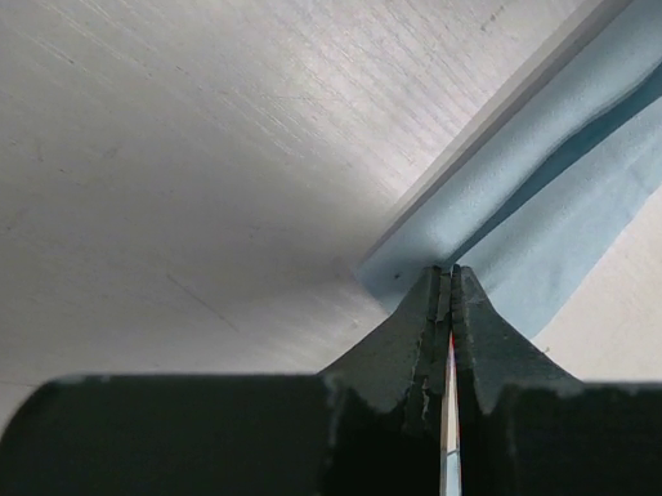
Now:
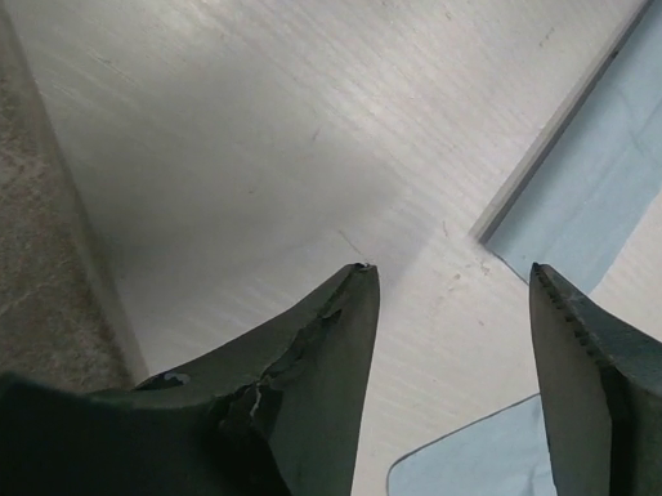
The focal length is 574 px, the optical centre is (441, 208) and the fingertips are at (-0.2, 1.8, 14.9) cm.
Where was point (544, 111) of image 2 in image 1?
[483, 119]
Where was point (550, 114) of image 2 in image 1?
[481, 121]
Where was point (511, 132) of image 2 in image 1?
[436, 145]
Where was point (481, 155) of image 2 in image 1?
[389, 175]
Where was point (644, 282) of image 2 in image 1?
[603, 321]
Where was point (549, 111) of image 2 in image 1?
[483, 118]
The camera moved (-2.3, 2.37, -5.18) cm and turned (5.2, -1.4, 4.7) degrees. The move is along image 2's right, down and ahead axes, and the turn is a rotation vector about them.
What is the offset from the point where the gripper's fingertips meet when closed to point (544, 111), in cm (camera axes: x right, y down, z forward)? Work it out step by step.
In image 1: (483, 119)
Lens distortion: small
With the camera's turn undone = (483, 119) rotated by (-5.2, 1.4, -4.7) degrees = (491, 168)
Parallax in y = 168 - 111 = 57 px
Pixels from centre = 168 - 208 = -40 px
Depth = (focal length · move down - pixels from centre · move ahead) / parallax = (574 · 2.37 - (-40) · (-5.18)) / 57 = (1360.38 - 207.2) / 57 = 1153.18 / 57 = 20.2 cm
Right of the camera = (x - centre x) · depth / focal length = (544 - 441) · 20.2 / 574 = 3.6 cm
Down from the camera = (y - centre y) · depth / focal length = (111 - 208) · 20.2 / 574 = -3.4 cm
Offset = (right, down, depth) - fingertips = (3.6, -3.4, 20.2) - (-0.2, 1.8, 14.9) = (3.8, -5.2, 5.3) cm
Is that point where the fingertips would close? no
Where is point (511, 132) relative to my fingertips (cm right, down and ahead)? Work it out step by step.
In image 1: (436, 145)
Lens distortion: small
With the camera's turn undone = (436, 145) rotated by (-5.2, 1.4, -4.7) degrees = (447, 197)
Parallax in y = 197 - 132 = 65 px
Pixels from centre = 197 - 208 = -11 px
Depth = (focal length · move down - pixels from centre · move ahead) / parallax = (574 · 2.37 - (-11) · (-5.18)) / 65 = (1360.38 - 56.98) / 65 = 1303.4 / 65 = 20.1 cm
Right of the camera = (x - centre x) · depth / focal length = (511 - 441) · 20.1 / 574 = 2.5 cm
Down from the camera = (y - centre y) · depth / focal length = (132 - 208) · 20.1 / 574 = -2.7 cm
Offset = (right, down, depth) - fingertips = (2.5, -2.7, 20.1) - (-0.2, 1.8, 14.9) = (2.7, -4.5, 5.2) cm
Is that point where the fingertips would close? no
